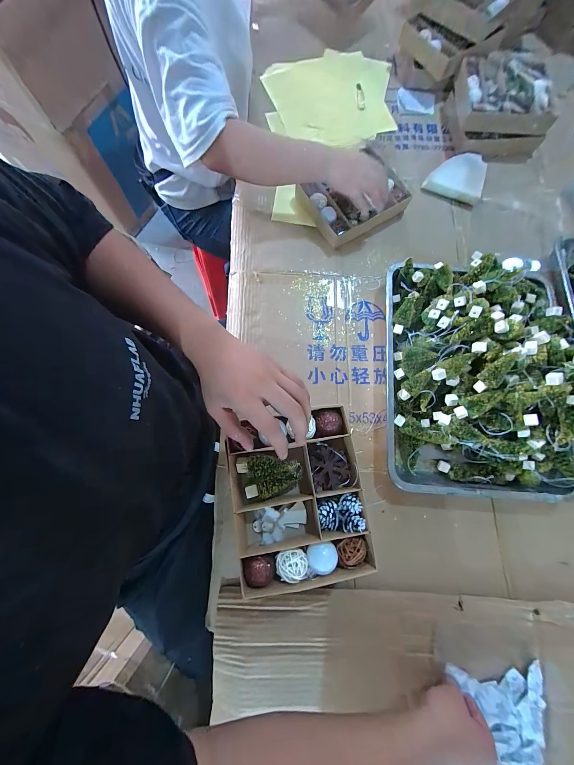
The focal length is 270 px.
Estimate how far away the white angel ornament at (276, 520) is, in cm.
36.4
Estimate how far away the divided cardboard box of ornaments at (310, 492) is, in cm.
36.3
